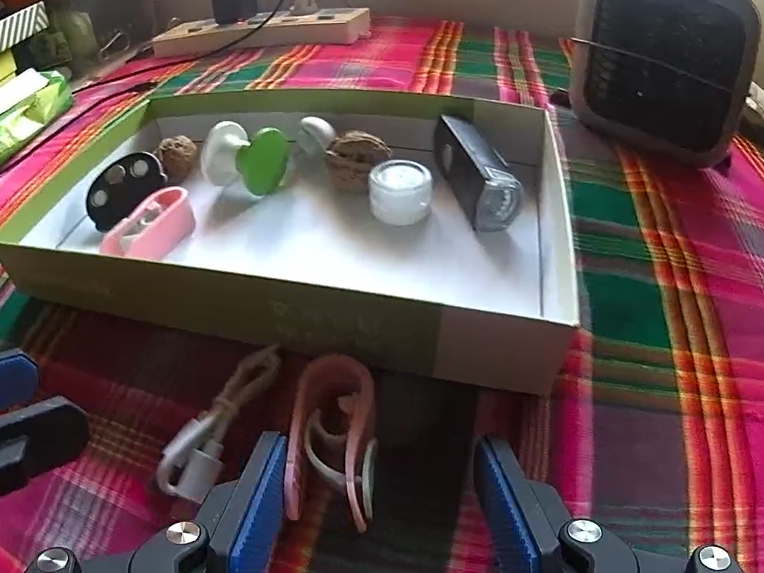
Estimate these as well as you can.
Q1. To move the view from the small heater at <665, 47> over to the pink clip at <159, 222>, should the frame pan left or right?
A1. left

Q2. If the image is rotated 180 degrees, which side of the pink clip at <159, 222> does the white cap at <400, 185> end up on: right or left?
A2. left

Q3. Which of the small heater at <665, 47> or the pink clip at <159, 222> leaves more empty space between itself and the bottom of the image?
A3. the small heater

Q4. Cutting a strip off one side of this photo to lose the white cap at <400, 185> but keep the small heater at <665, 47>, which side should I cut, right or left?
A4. left

